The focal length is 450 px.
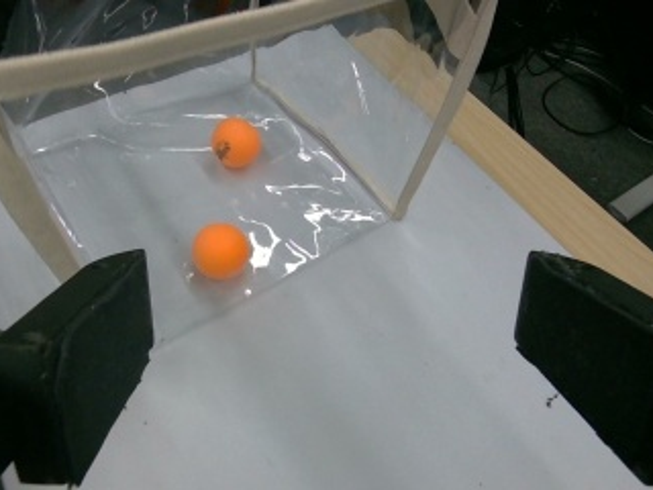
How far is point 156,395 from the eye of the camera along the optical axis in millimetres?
275

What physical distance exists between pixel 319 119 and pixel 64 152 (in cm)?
22.5

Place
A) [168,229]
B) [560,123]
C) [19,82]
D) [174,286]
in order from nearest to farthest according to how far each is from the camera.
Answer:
1. [19,82]
2. [174,286]
3. [168,229]
4. [560,123]

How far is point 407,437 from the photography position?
0.952 feet

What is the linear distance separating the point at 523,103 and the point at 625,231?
1233 millimetres

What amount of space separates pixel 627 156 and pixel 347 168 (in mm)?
1437

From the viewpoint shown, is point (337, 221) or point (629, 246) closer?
point (337, 221)

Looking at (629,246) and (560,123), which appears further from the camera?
(560,123)

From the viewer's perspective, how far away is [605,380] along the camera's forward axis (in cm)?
7.5

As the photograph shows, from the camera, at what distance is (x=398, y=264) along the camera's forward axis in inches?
14.04

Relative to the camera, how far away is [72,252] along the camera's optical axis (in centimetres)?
16.4

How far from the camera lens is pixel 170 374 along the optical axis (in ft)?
0.928

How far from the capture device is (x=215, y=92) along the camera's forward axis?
41.7cm

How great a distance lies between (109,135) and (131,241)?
0.357ft

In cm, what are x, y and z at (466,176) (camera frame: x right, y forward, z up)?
(12.8, 41.8, 6.3)

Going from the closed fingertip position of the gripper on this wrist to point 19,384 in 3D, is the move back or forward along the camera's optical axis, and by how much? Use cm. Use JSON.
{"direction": "back", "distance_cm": 5.7}

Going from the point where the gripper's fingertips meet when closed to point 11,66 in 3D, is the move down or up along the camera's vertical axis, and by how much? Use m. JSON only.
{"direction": "up", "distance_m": 0.052}

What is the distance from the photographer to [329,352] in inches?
12.21

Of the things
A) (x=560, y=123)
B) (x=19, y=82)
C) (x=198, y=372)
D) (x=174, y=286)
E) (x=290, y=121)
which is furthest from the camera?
(x=560, y=123)

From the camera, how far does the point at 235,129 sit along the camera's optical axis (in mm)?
360

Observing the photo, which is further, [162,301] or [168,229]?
[168,229]

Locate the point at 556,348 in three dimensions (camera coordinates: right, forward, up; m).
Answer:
(0.043, 0.085, -0.019)

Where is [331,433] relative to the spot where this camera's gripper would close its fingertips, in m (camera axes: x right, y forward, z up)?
(0.002, 0.170, -0.114)

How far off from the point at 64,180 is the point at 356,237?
239 mm

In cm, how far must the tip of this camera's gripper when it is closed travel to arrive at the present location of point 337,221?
25.6

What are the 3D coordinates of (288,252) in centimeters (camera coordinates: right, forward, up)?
(-3.0, 34.5, -0.6)
